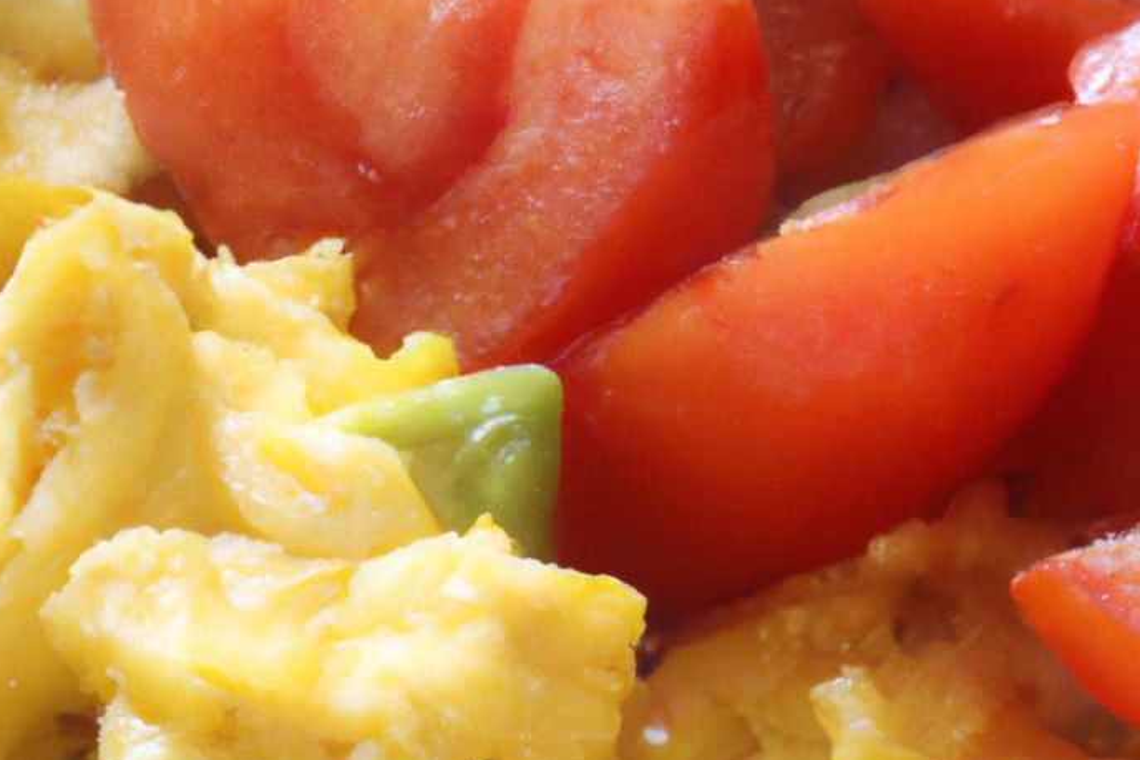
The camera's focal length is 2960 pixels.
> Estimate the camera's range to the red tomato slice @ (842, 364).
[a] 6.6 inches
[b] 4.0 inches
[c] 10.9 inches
a
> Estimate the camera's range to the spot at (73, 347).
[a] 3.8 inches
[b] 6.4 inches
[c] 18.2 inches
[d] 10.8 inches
b
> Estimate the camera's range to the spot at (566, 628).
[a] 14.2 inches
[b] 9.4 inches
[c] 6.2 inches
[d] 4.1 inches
c
